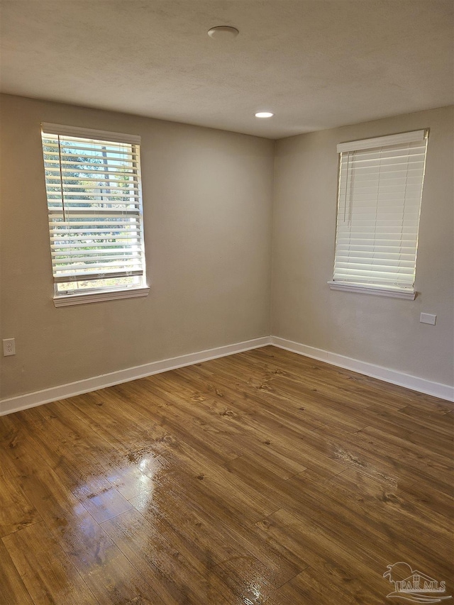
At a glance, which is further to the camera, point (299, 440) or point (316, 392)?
point (316, 392)

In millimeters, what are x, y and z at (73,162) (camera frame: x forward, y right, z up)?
(3340, -1276, 1167)

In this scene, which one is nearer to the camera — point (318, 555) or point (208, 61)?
point (318, 555)

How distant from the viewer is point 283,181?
4695 millimetres

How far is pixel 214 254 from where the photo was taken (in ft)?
14.4

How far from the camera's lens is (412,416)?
323 cm

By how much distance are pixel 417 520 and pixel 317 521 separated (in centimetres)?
53

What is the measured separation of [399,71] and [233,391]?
9.02ft

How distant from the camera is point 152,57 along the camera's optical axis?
88.1 inches

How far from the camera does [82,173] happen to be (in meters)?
3.40

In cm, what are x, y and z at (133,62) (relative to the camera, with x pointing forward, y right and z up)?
(230, -53, 137)

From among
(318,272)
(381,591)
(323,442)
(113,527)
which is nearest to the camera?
(381,591)

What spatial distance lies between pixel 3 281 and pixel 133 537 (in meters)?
2.15

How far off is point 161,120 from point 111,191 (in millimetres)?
840

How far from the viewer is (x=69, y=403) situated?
3434mm

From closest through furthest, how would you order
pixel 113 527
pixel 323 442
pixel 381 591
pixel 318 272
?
pixel 381 591 → pixel 113 527 → pixel 323 442 → pixel 318 272

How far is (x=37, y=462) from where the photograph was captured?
2584mm

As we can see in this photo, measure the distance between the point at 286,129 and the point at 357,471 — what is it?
3.27 m

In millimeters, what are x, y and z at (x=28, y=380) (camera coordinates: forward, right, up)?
(3330, -1648, -646)

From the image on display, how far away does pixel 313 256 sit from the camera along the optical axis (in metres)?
4.48

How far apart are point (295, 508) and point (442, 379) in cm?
210

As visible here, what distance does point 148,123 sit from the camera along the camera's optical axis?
369cm

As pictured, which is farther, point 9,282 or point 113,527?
point 9,282
